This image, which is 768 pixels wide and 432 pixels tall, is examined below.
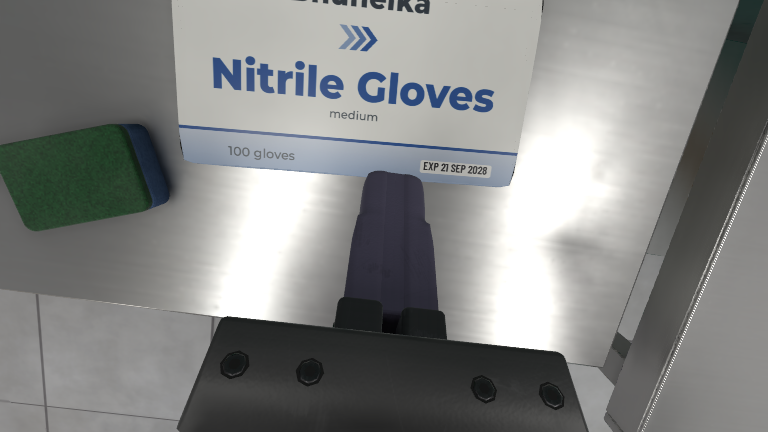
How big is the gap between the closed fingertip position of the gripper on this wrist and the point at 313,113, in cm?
11.3

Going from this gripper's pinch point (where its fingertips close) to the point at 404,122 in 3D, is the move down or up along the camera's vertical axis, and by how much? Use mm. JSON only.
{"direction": "up", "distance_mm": 49}

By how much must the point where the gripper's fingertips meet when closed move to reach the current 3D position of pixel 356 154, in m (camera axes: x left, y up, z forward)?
(0.020, 0.029, 0.095)

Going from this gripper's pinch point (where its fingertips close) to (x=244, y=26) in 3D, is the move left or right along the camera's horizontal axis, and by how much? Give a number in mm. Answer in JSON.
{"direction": "left", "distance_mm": 83}

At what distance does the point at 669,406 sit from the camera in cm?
32.6

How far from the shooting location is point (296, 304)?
0.322m

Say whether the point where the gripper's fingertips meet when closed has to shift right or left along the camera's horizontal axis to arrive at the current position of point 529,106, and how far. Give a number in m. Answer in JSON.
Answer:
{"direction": "right", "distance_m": 0.113}

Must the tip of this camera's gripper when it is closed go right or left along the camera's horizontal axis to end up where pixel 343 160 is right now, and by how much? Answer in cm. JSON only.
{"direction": "left", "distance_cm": 2.9}

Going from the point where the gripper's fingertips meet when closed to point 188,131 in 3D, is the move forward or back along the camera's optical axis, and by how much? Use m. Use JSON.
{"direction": "forward", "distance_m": 0.088}

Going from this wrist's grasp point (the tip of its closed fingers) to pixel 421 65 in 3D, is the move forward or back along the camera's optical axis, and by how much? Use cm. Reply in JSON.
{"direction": "forward", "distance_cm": 8.3}

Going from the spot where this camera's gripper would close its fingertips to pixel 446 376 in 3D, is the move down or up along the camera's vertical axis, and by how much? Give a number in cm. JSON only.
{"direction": "down", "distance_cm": 3.9}

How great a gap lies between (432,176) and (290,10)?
128 millimetres

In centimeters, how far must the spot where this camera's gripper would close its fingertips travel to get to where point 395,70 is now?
11.4

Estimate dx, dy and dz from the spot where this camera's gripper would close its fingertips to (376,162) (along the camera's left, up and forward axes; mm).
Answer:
(8, 25, 97)

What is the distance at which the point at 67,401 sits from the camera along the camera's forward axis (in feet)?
4.418

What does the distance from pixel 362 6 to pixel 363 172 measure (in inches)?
3.75

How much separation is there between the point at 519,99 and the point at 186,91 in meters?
0.202

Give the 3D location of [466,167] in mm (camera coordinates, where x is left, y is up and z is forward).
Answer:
(-53, 31, 229)

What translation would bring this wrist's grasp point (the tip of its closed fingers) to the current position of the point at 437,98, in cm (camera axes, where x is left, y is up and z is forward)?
(-3.0, 6.2, 8.8)

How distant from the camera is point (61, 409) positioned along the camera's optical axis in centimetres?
135.5
